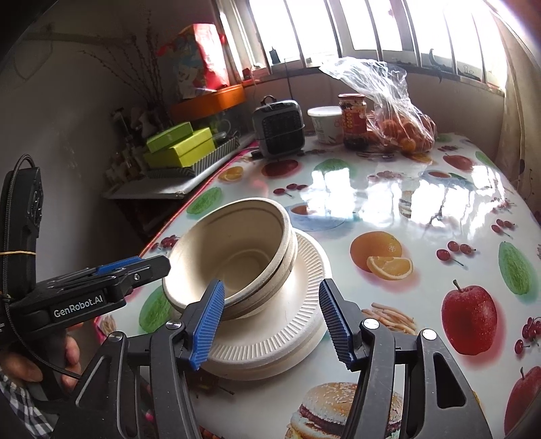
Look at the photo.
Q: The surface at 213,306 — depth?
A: About 10 centimetres.
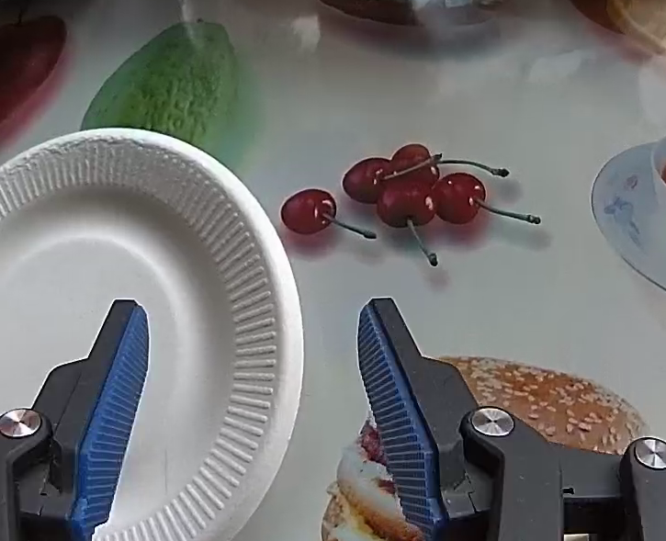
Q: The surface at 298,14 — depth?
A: About 23 centimetres.
